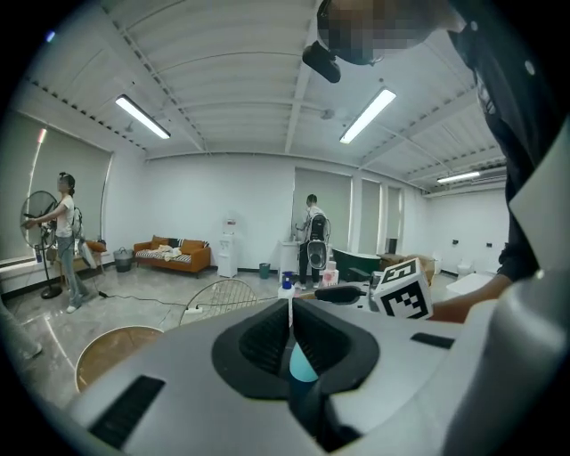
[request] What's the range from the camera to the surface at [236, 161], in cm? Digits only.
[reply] 270.3
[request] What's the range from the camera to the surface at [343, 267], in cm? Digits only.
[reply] 263.5
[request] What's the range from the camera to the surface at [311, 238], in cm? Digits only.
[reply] 205.5
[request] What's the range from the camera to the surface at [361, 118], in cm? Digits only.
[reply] 125.7
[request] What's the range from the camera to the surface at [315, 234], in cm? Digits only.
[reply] 205.3
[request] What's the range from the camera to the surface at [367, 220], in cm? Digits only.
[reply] 319.2
